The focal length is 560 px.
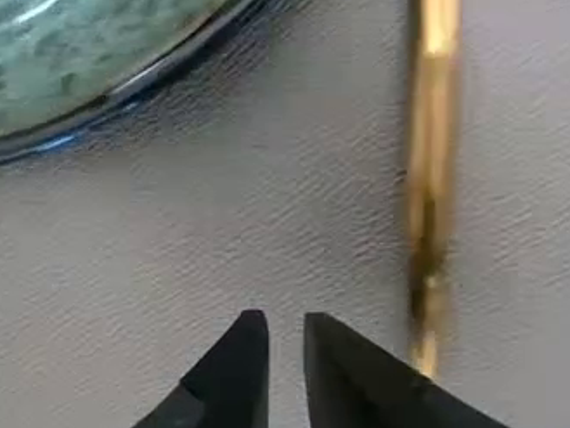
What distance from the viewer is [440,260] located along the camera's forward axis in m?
0.123

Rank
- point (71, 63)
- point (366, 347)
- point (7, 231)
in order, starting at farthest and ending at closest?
1. point (7, 231)
2. point (71, 63)
3. point (366, 347)

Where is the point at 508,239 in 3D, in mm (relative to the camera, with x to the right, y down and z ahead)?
(46, 6, 121)

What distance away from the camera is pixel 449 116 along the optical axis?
0.118m

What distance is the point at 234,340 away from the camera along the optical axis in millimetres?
88

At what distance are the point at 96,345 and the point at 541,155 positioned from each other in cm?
10.9

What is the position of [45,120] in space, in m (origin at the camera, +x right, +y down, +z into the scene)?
(-0.048, -0.019, 0.110)

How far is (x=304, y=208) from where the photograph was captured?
124 millimetres

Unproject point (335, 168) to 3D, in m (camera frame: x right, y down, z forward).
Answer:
(0.010, -0.009, 0.121)

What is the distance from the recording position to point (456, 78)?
11.6cm

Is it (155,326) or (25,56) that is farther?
(155,326)

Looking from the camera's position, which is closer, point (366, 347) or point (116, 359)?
point (366, 347)

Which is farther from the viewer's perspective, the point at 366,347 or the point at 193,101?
the point at 193,101

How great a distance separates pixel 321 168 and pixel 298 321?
0.115ft

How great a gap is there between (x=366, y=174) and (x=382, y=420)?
6.4 centimetres

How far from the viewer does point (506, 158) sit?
0.388 ft

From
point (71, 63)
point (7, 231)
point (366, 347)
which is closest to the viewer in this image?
point (366, 347)

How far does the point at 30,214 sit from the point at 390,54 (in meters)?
0.089

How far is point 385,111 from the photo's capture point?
0.119 meters

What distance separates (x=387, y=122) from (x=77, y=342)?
0.294 ft

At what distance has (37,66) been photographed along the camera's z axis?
11.0cm

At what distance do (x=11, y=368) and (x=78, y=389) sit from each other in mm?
19

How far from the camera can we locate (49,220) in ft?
0.425
